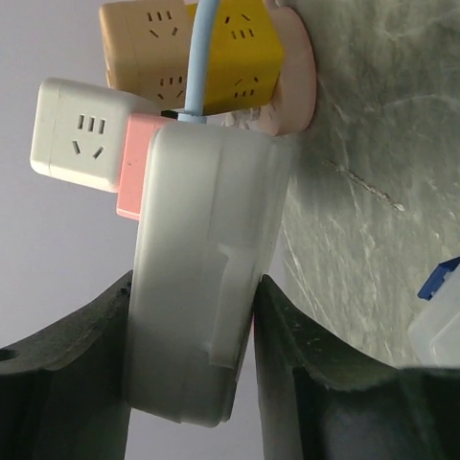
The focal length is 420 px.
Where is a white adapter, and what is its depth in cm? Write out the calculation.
Pixel: (84, 112)
Endpoints: (78, 184), (103, 87)
Apparent span = √((103 − 78)² + (184 − 87)²) = 100 px
Physical span ≈ 5.2 cm
Depth = focal length × physical span / apparent span = 420 × 5.2 / 100 = 21.8 cm
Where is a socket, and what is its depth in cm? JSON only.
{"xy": [146, 28], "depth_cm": 26.5}
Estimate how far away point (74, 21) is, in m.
0.356
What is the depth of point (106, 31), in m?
0.261
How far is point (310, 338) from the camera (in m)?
0.088
